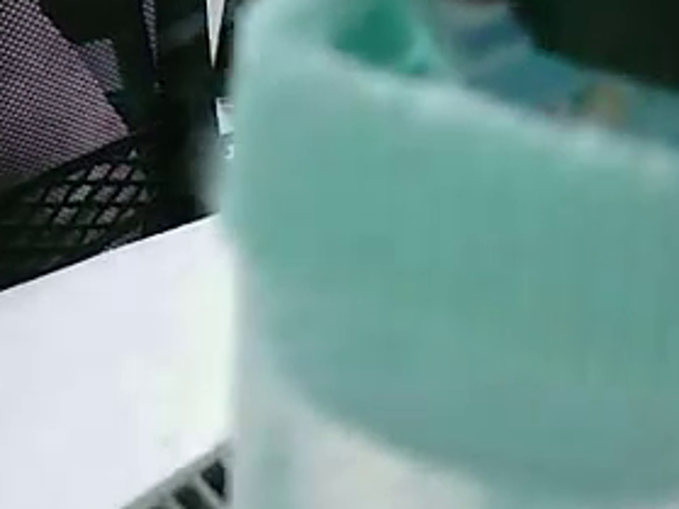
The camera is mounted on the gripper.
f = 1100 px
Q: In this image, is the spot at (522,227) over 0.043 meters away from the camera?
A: Yes
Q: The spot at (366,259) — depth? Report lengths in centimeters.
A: 6.6 centimeters
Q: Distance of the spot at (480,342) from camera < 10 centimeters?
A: Yes
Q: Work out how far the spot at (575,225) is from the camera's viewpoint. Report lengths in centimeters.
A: 6.0 centimeters
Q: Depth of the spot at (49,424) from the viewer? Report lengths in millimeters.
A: 376 millimeters
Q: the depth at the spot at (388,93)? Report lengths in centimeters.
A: 6.2 centimeters
